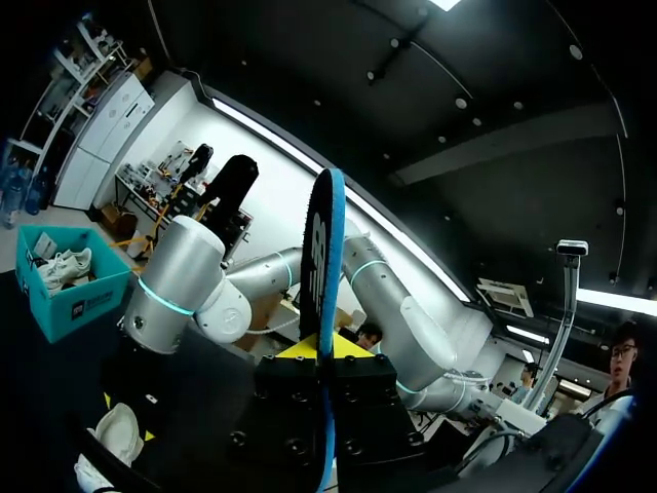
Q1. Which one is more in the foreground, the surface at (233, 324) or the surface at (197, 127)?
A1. the surface at (233, 324)

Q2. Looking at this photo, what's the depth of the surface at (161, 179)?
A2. 8.2 ft

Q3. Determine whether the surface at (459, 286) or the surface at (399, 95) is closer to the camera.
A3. the surface at (399, 95)

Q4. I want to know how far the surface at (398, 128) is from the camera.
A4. 7.7 ft

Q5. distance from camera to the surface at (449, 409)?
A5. 1.1 ft

